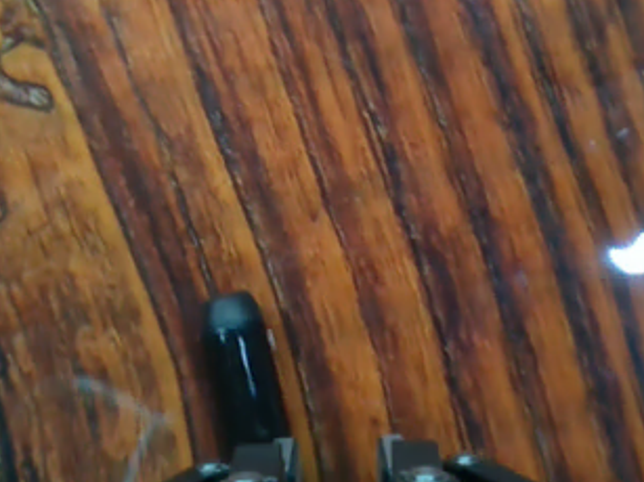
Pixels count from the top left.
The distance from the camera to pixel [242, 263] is 29.0 centimetres.
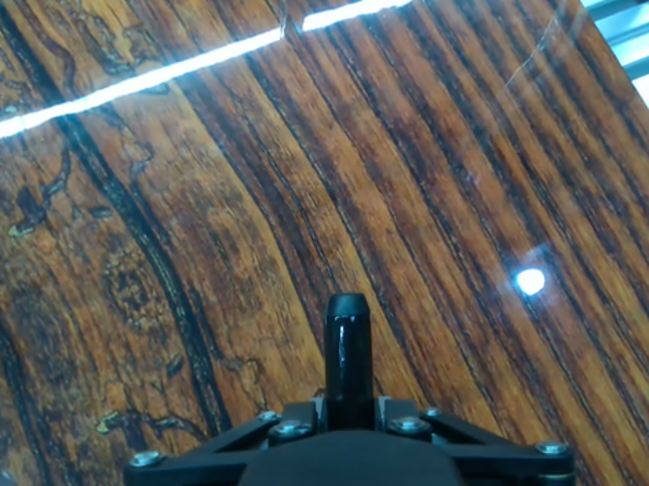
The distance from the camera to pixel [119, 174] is 32.2 centimetres.
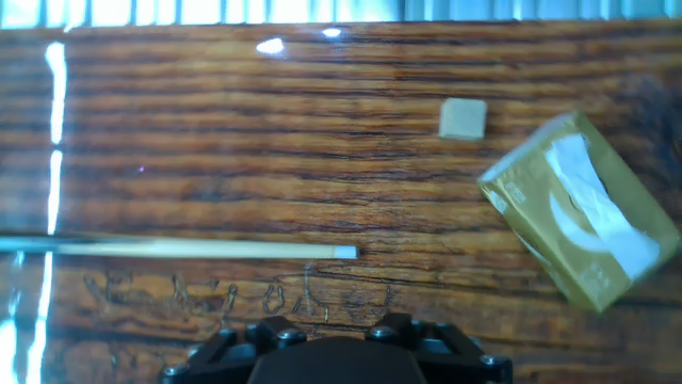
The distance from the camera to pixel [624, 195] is 37.5 centimetres.
